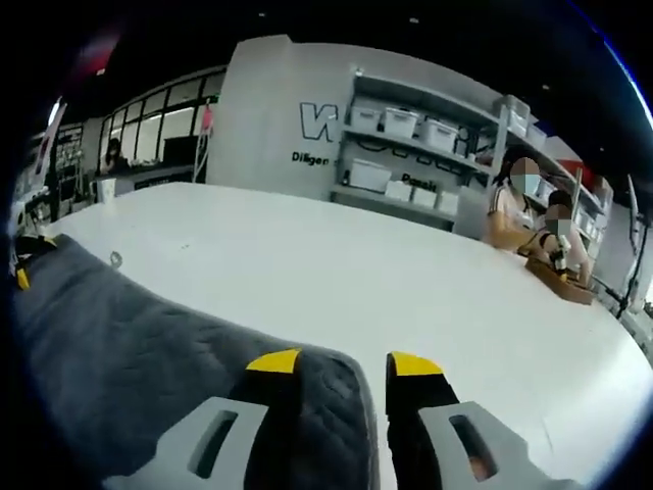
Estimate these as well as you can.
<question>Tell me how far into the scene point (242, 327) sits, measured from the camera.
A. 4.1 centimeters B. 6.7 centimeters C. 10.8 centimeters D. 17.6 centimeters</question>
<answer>D</answer>
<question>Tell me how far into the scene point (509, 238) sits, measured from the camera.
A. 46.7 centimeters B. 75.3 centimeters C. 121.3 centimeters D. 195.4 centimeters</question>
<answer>B</answer>
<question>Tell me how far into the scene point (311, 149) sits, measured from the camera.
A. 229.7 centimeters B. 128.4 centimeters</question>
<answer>A</answer>
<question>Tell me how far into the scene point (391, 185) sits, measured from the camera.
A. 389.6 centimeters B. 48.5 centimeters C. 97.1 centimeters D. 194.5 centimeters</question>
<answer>D</answer>
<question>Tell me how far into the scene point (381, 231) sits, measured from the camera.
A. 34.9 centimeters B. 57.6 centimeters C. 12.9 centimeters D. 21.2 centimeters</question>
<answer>B</answer>
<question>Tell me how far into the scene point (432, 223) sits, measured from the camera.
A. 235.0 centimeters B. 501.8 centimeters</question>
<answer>A</answer>
